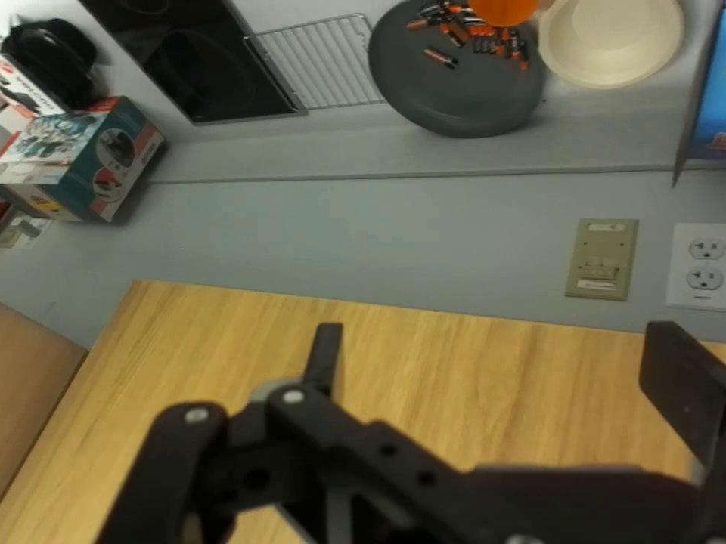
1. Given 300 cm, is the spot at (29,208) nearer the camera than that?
Yes.
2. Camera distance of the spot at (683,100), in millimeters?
713 mm.
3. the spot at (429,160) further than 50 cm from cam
Yes.
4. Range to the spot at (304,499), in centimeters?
11.6 cm.
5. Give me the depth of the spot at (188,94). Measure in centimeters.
110.6 cm.
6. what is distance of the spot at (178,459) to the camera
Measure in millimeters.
97 mm.
